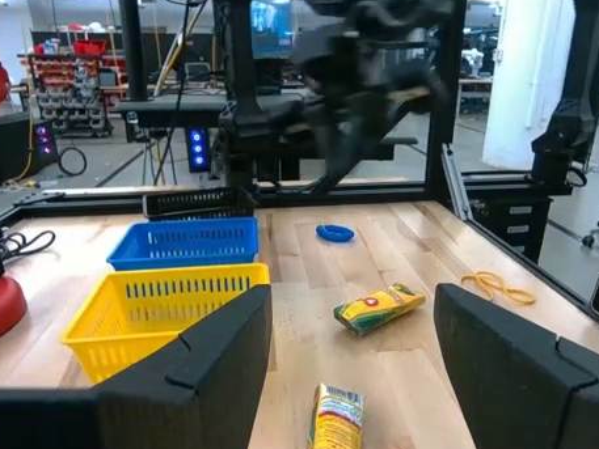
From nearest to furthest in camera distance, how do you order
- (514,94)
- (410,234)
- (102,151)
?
(410,234), (514,94), (102,151)

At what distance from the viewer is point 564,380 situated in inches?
2.33

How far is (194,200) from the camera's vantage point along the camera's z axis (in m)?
0.684

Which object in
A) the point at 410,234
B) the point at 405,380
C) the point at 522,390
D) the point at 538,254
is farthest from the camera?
the point at 538,254

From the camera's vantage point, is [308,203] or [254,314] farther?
[308,203]

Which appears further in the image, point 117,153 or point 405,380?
point 117,153

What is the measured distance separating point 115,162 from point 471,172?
471.3 cm

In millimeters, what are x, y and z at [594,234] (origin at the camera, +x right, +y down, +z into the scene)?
(1893, 67, 2621)

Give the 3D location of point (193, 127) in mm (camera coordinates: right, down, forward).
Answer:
(-291, -267, 1182)

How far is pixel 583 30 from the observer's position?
26.57 inches

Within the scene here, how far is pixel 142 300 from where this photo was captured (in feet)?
1.330

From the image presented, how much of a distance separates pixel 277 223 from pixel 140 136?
748mm

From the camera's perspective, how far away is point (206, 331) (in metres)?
0.077

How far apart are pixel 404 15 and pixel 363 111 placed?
109 millimetres

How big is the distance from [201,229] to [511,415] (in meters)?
0.497

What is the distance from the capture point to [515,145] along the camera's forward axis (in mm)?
3472

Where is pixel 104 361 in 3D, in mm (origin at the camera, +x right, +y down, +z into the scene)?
(-141, 100, 313)

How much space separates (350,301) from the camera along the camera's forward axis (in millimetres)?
458

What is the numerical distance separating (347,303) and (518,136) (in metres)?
3.564

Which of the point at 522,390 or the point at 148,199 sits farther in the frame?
the point at 148,199

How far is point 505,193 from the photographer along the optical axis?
78.9 cm

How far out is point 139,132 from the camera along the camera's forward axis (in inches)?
48.57
